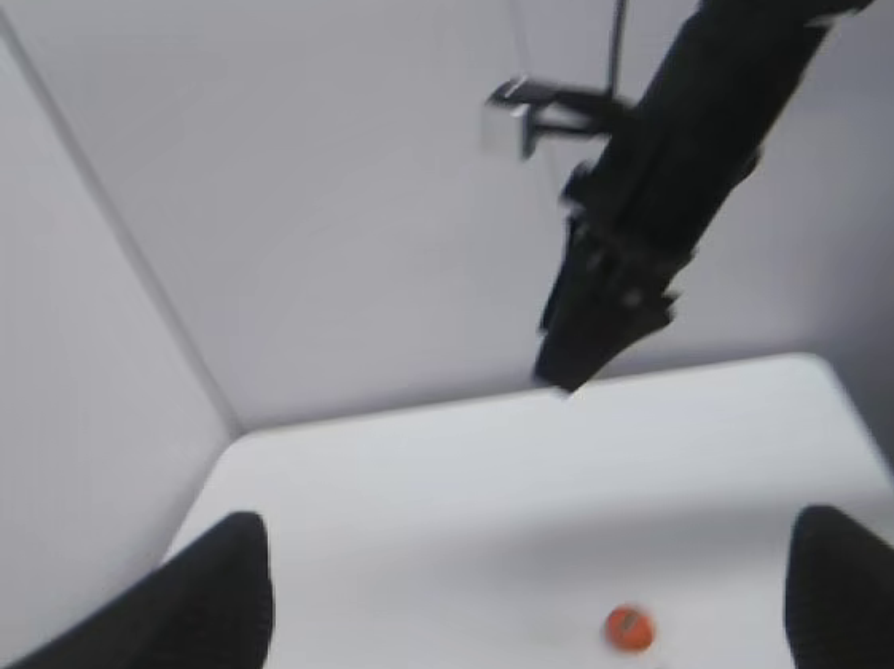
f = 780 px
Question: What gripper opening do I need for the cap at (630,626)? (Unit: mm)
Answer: About 32 mm, judging by the image.

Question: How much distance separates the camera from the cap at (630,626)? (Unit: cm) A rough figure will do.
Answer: The camera is 49 cm from the cap at (630,626).

